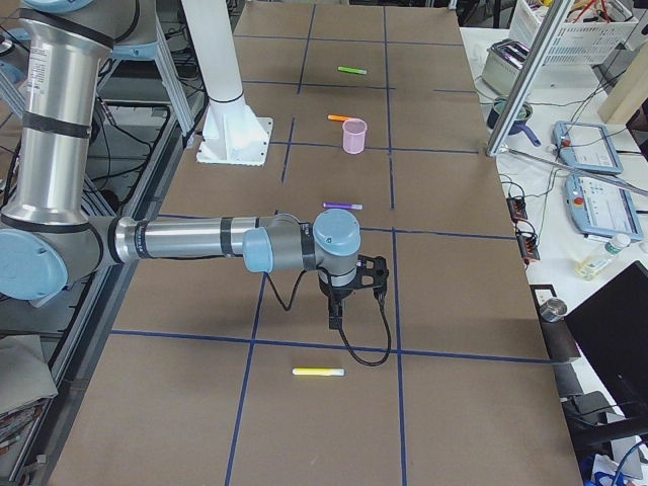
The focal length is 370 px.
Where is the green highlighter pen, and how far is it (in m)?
(345, 69), 1.778 m
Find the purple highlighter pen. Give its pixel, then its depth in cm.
(354, 206), 129.4 cm
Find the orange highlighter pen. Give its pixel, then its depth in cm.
(330, 116), 157.2 cm
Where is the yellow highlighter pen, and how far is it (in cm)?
(326, 372), 97.1 cm
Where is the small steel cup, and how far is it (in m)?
(553, 310), 1.090 m
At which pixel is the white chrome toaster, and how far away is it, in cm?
(504, 61), 174.4 cm
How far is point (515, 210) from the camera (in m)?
1.380
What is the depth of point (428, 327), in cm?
104.9
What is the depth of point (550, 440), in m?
0.887
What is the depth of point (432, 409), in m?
0.929
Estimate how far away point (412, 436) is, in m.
0.891
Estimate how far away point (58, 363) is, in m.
1.698
